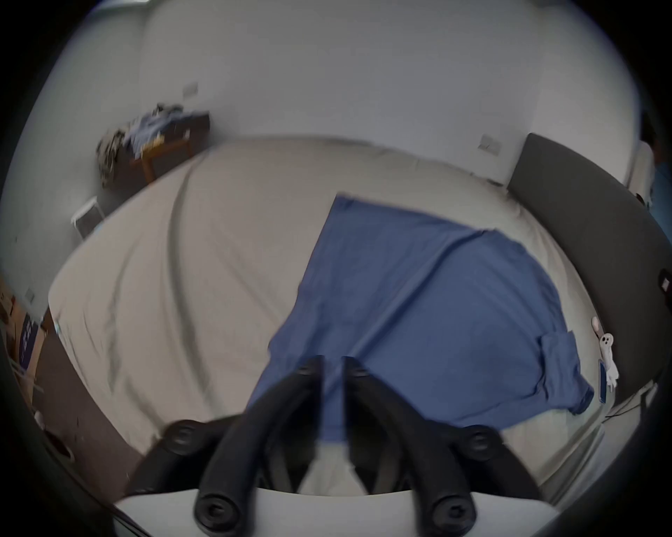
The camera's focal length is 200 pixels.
the spot at 382,234 camera depth: 16.0 inches.
the spot at 301,287 distance from viewpoint: 11.5 inches.
depth to the spot at 329,312: 10.5 inches.
